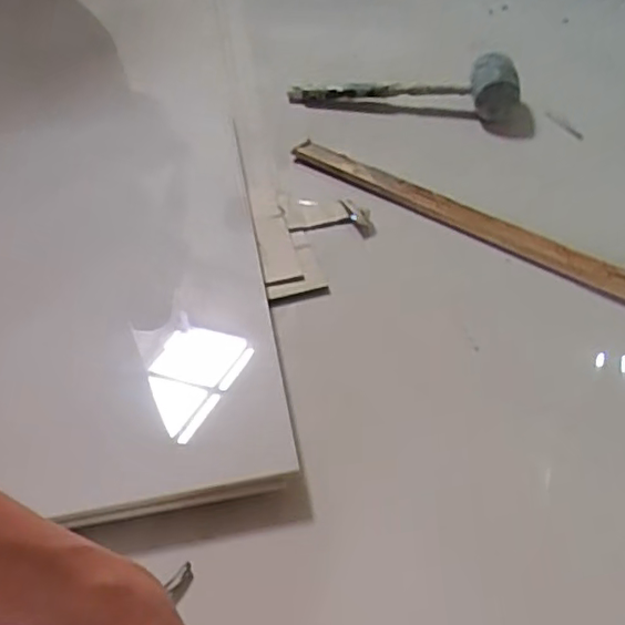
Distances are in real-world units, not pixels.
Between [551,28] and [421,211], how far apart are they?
58.4 centimetres

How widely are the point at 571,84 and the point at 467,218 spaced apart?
24.16 inches

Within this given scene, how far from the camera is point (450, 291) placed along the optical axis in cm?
59.6

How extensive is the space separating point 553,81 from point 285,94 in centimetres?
49.6

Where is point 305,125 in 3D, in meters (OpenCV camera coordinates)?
(-0.010, -0.258, 0.921)

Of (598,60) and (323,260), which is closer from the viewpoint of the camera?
(323,260)

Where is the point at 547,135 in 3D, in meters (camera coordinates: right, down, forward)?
(0.285, -0.214, 0.809)

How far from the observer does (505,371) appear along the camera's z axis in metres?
0.545

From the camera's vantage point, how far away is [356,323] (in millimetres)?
593

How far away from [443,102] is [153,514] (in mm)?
647

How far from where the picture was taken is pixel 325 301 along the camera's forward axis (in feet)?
2.030

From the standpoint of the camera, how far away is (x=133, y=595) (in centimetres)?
31.1

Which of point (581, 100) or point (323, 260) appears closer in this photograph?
point (323, 260)

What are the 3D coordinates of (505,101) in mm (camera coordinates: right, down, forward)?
(236, -257, 814)

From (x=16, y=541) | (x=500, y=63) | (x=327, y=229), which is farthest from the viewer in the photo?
(x=500, y=63)

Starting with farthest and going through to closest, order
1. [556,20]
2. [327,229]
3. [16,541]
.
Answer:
[556,20], [327,229], [16,541]

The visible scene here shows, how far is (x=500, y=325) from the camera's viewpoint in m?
0.569

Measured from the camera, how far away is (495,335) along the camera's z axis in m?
0.565

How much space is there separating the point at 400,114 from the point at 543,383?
18.93 inches

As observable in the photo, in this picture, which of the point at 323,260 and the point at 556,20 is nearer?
the point at 323,260

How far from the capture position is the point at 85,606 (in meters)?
0.302

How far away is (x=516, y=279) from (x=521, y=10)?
689 mm

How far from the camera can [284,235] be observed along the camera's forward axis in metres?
0.702
